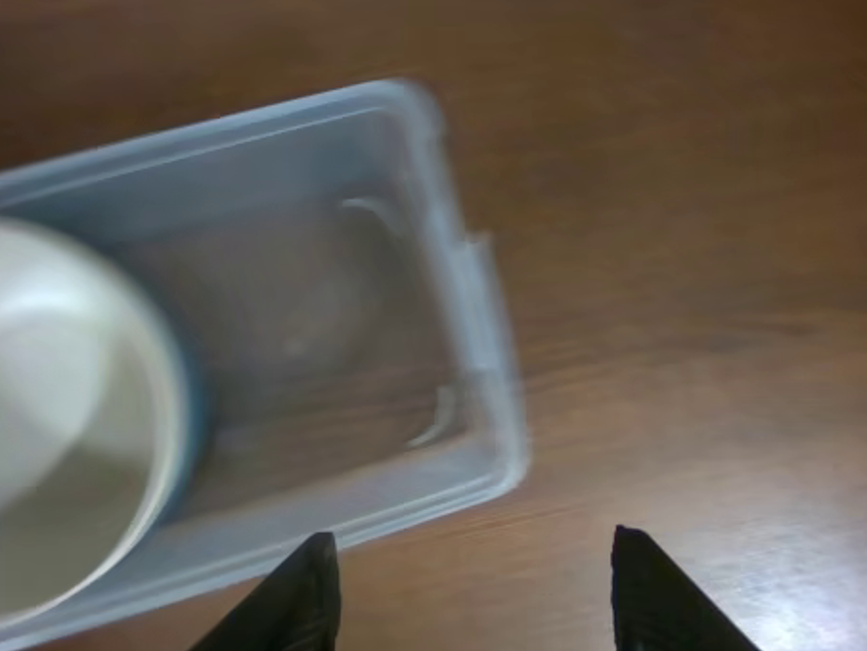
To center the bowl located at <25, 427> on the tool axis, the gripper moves 0.222 metres to the left and 0.100 metres down.
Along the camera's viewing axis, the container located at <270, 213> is 0.356 metres out.
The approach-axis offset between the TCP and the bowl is 0.193 metres.
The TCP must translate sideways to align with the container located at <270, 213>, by 0.110 metres to the left.
